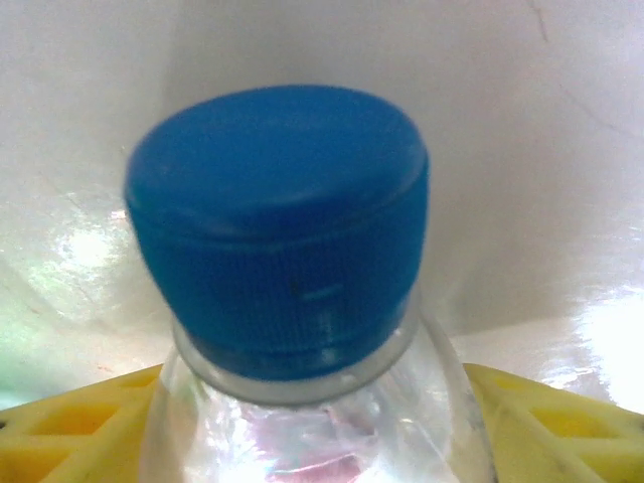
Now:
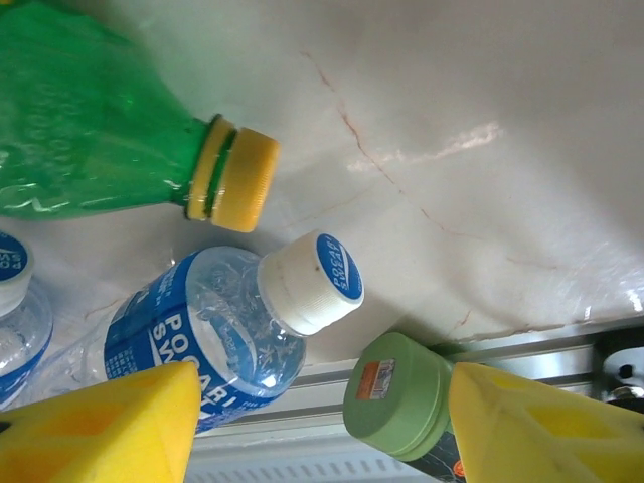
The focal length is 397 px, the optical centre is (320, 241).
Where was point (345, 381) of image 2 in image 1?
out of view
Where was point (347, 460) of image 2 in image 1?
out of view
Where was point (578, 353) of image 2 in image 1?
out of view
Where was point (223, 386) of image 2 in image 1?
out of view
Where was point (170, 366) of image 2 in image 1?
on the gripper
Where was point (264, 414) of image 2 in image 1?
out of view
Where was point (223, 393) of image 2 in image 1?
out of view
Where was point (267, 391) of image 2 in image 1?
out of view
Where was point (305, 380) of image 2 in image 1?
out of view
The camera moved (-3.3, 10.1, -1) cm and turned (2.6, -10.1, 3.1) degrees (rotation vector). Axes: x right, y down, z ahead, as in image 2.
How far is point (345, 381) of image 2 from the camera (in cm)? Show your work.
Match in image 1: out of view, so can't triangulate
Depth: about 21.7 cm
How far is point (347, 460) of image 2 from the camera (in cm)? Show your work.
Match in image 1: out of view, so can't triangulate
Depth: about 26.8 cm
